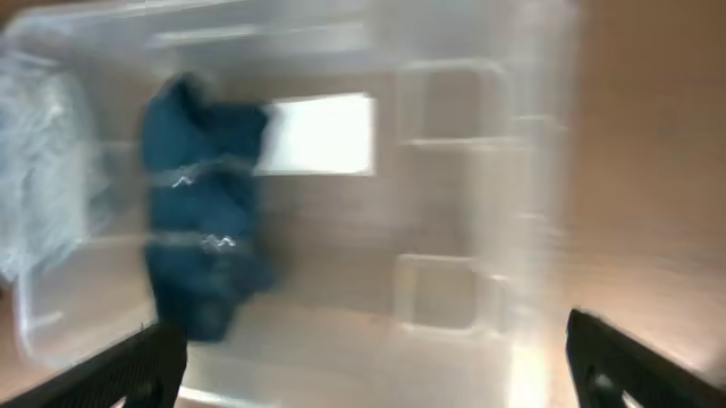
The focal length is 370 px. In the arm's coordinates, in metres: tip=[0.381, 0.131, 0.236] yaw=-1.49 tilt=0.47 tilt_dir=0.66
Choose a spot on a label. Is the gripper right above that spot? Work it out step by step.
Label: at (323, 135)
Spot straight below the gripper: (434, 231)
Offset right in the image ≈ -0.105 m
Offset up in the image ≈ 0.090 m
Image right, in the arm's axes = (cos(yaw), sin(yaw)) = (cos(-1.49), sin(-1.49)) = (0.081, -0.997)
Image up, in the arm's axes = (-sin(yaw), cos(yaw)) = (0.997, 0.081)
Move = offset right * image right + offset up * image up = -0.105 * (0.081, -0.997) + 0.090 * (0.997, 0.081) = (0.081, 0.112) m
Target = tip + move = (0.381, 0.131) + (0.081, 0.112) = (0.462, 0.243) m
Length of the move = sqrt(0.081^2 + 0.112^2) = 0.138 m
Lined up (within 0.02 m)? 0.138 >= 0.02, so no
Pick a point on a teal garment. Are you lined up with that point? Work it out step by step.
Teal garment: at (204, 237)
Spot straight below the gripper: (434, 231)
Offset right in the image ≈ -0.195 m
Offset up in the image ≈ -0.006 m
Image right, in the arm's axes = (cos(yaw), sin(yaw)) = (cos(-1.49), sin(-1.49)) = (0.081, -0.997)
Image up, in the arm's axes = (-sin(yaw), cos(yaw)) = (0.997, 0.081)
Move = offset right * image right + offset up * image up = -0.195 * (0.081, -0.997) + (-0.006) * (0.997, 0.081) = (-0.022, 0.194) m
Target = tip + move = (0.381, 0.131) + (-0.022, 0.194) = (0.359, 0.325) m
Length of the move = sqrt((-0.022)^2 + 0.194^2) = 0.195 m
Lined up (within 0.02 m)? 0.195 >= 0.02, so no
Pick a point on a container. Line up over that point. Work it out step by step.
Container: at (533, 170)
Spot straight below the gripper: (434, 231)
Offset right in the image ≈ 0.083 m
Offset up in the image ≈ 0.055 m
Image right, in the arm's axes = (cos(yaw), sin(yaw)) = (cos(-1.49), sin(-1.49)) = (0.081, -0.997)
Image up, in the arm's axes = (-sin(yaw), cos(yaw)) = (0.997, 0.081)
Move = offset right * image right + offset up * image up = 0.083 * (0.081, -0.997) + 0.055 * (0.997, 0.081) = (0.062, -0.078) m
Target = tip + move = (0.381, 0.131) + (0.062, -0.078) = (0.443, 0.053) m
Length of the move = sqrt(0.062^2 + (-0.078)^2) = 0.100 m
Lined up before moving (within 0.02 m)? 0.100 >= 0.02, so no
